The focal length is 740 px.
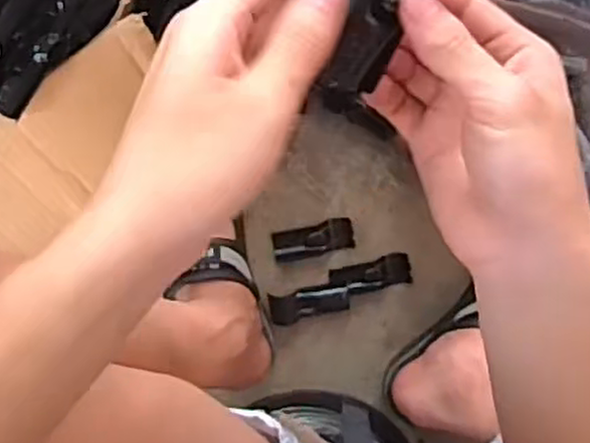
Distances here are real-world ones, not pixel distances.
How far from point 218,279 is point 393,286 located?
19.5 cm

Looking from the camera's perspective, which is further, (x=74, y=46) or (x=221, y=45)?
(x=74, y=46)

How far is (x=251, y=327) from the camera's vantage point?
2.220ft

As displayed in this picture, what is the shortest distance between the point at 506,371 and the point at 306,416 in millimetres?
396

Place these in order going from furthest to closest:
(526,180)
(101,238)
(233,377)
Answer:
1. (233,377)
2. (526,180)
3. (101,238)

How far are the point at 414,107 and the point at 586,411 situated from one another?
0.551 ft

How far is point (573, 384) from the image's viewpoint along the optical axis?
1.164ft

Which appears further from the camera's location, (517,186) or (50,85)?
(50,85)

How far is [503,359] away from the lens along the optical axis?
14.54 inches

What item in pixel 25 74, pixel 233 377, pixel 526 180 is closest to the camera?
pixel 526 180

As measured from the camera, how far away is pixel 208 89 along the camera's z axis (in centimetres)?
26.4

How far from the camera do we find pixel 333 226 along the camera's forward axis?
749mm

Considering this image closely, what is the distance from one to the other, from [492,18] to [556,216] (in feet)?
0.32

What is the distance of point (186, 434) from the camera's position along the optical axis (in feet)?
1.62

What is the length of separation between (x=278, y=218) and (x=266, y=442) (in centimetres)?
24.3

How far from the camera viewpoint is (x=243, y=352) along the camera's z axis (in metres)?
0.67

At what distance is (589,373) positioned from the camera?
1.147ft

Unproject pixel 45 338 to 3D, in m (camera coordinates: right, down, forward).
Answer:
(-0.091, 0.042, 0.264)

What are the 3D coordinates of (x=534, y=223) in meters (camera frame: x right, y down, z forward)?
(0.100, 0.001, 0.318)

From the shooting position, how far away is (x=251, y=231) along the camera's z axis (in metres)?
0.74

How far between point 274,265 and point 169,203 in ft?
1.64

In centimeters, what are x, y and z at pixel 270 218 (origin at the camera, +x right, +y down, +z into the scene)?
(-2.5, -0.3, 74.5)

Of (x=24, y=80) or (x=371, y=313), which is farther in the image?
(x=371, y=313)
